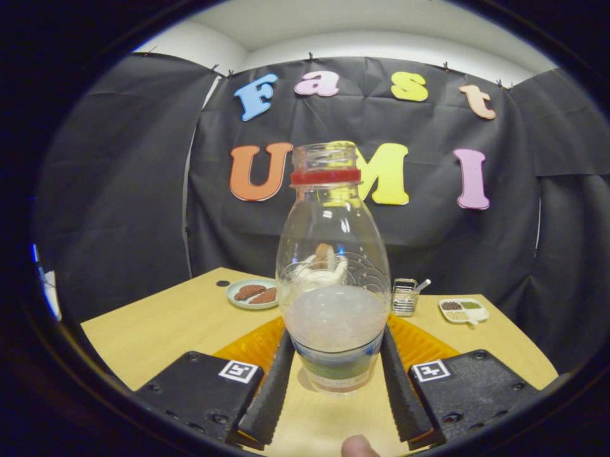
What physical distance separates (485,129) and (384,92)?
541 mm

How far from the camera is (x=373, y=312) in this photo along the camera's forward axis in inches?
3.53

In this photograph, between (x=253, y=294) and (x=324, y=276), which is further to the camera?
(x=253, y=294)

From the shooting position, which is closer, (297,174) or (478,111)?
(297,174)

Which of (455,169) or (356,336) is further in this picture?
(455,169)

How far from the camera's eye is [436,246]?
0.683 meters

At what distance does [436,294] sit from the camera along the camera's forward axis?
68.4 cm

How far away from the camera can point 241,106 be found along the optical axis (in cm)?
101.0

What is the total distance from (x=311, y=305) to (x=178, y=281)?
118.8 centimetres

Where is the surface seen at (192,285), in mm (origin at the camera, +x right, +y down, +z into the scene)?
(-456, 251, 715)

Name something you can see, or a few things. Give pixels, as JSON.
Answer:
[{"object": "desk", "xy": [164, 330]}]

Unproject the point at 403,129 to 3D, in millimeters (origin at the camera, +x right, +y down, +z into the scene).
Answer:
(412, -511, 748)

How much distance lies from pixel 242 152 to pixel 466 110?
1.166m

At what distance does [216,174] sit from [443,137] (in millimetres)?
1124

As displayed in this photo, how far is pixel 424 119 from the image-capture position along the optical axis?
28.03 inches

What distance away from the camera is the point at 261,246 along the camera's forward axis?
91.1 cm

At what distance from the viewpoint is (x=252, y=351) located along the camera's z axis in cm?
9.2

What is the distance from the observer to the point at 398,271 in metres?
0.731
